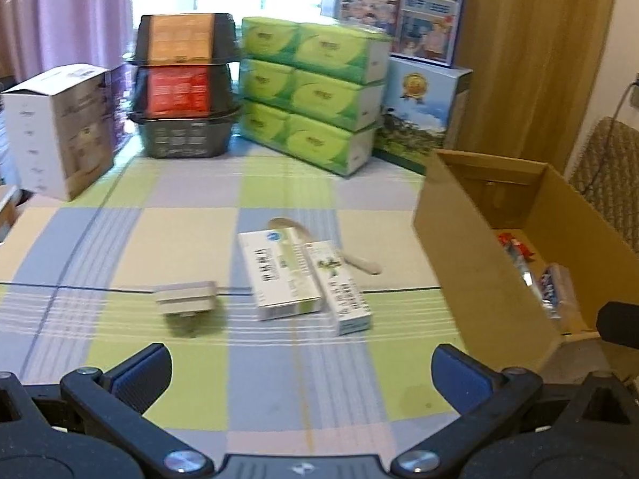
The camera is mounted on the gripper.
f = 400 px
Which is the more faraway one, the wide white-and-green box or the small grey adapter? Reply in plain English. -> The wide white-and-green box, by depth.
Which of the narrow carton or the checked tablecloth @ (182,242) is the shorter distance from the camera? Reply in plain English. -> The narrow carton, by the look of it.
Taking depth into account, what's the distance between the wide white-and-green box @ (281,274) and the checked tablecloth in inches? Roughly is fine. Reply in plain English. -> Approximately 6 inches.
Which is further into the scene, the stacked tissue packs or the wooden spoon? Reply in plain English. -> The stacked tissue packs are farther.
